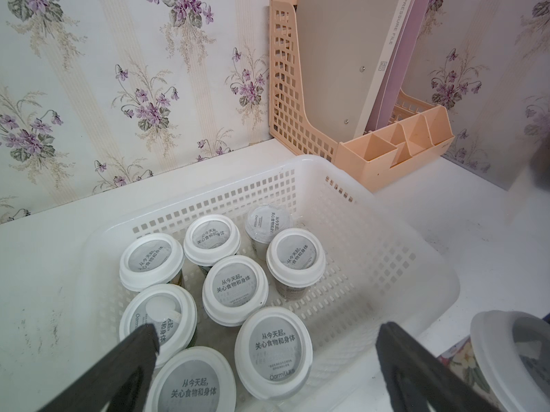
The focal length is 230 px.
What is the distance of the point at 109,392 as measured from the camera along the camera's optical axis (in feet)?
0.221

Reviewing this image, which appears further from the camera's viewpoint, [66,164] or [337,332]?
[66,164]

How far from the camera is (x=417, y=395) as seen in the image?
7.8 cm

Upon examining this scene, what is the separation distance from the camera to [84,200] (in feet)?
1.482

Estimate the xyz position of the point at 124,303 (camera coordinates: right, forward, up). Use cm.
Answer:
(-16.4, 24.8, -9.9)

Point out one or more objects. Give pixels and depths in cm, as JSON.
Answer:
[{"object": "basket", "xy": [364, 227], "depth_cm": 33.2}, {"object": "file rack", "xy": [304, 117], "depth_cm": 50.3}]

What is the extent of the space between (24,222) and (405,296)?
63.8 cm

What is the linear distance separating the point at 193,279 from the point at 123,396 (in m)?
0.267

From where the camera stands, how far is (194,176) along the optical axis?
0.508 m

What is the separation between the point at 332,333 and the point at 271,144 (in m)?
0.442

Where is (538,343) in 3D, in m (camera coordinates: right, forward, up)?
(0.159, 0.145, -0.078)

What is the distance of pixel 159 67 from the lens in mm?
443

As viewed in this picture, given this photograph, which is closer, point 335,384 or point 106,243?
point 335,384

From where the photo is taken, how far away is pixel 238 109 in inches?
22.56

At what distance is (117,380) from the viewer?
0.232 ft

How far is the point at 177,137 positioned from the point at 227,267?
383 mm

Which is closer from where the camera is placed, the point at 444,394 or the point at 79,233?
the point at 444,394

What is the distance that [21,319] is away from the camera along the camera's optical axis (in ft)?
0.984
